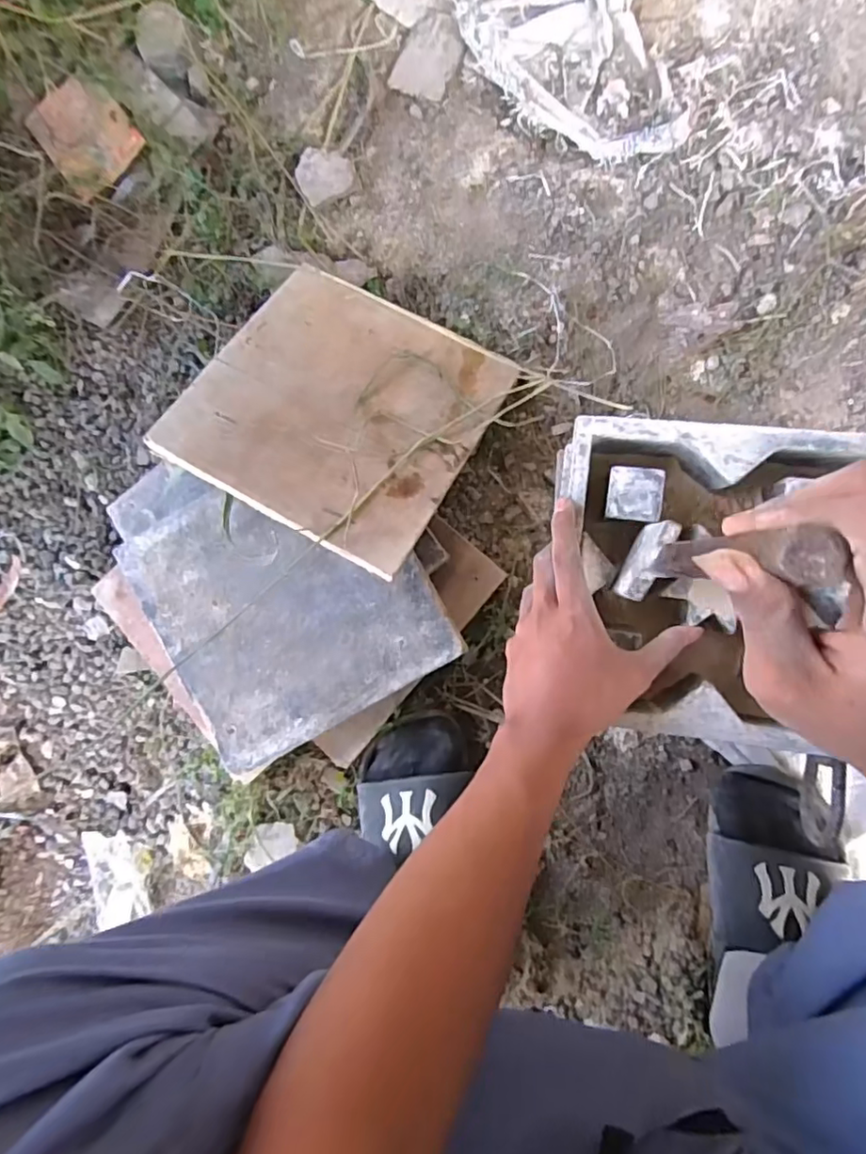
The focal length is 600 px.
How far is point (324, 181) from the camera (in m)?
0.59
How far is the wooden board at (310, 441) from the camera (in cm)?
53.4
